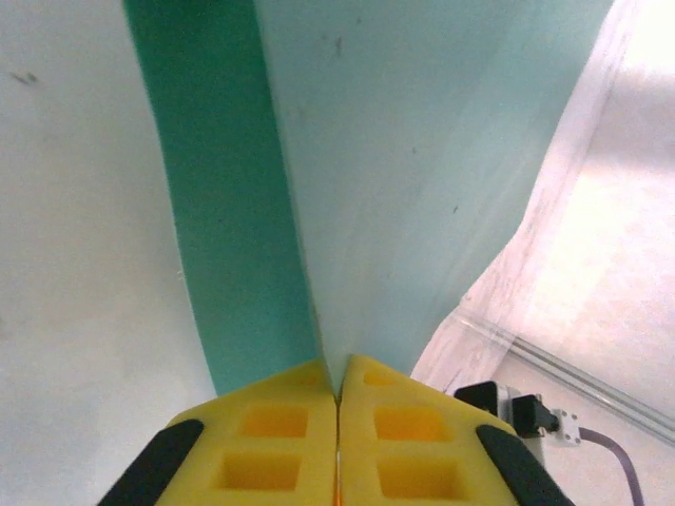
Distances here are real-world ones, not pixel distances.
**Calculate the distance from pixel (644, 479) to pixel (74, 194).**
959 mm

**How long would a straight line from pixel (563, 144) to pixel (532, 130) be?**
125 mm

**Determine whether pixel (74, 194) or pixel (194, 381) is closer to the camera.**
pixel (74, 194)

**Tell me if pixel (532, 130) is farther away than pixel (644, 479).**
no

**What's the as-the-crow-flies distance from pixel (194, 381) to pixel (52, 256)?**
56 mm

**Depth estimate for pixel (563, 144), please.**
371 mm

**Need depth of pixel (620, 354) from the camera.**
695 mm

